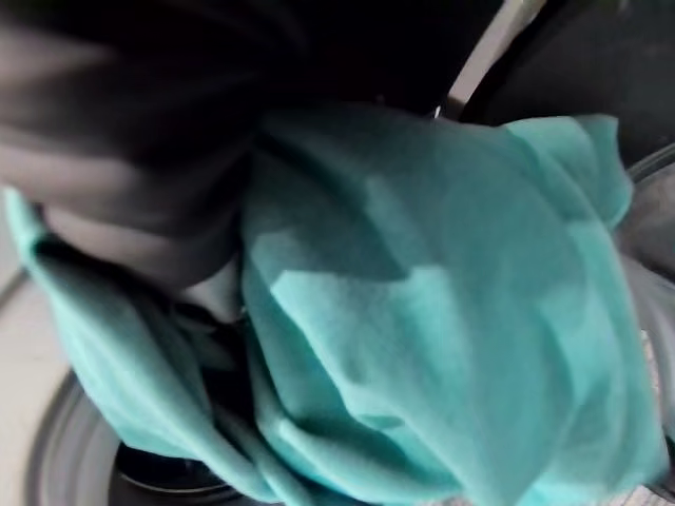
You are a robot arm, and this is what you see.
pixel (87, 181) vs pixel (641, 364) farther	pixel (641, 364)
camera-to-pixel (95, 199) distance (centimetres)	6.3
pixel (638, 395) range from camera (centimetres)	9.5
pixel (638, 395) → pixel (103, 244) length (centimetres)	14.5
